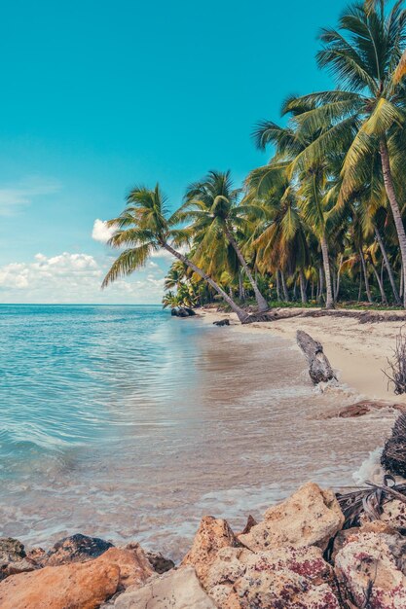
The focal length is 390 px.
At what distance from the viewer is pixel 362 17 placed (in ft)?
52.3

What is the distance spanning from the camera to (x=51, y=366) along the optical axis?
14305 mm

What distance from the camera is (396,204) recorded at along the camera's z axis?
628 inches

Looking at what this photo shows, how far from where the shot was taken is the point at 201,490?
3775 millimetres

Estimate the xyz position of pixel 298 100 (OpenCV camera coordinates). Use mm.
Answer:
(4329, -9254, 17750)

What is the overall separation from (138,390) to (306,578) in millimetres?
7727

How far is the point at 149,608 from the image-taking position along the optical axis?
174 cm

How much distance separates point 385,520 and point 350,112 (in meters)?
17.5

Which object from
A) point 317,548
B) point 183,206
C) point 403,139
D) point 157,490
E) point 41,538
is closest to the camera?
point 317,548

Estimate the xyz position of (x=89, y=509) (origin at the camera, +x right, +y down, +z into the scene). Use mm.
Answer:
(-1053, 1894, 3615)

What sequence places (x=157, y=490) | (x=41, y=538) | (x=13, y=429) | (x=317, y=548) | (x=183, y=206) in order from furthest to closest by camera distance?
(x=183, y=206) → (x=13, y=429) → (x=157, y=490) → (x=41, y=538) → (x=317, y=548)

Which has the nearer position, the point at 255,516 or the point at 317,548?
the point at 317,548

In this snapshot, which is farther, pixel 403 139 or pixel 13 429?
pixel 403 139

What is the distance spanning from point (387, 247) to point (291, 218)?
9675 millimetres

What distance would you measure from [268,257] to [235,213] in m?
4.55

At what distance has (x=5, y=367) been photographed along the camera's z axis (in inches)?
565

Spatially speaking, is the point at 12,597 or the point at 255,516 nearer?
the point at 12,597

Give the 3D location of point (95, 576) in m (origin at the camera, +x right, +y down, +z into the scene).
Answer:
(-0.56, 1.43, 2.06)

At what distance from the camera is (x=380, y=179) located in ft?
61.9

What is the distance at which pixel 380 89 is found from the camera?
628 inches

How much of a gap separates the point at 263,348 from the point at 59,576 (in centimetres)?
1301

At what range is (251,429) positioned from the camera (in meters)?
5.47

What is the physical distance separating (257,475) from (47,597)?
2.45 metres
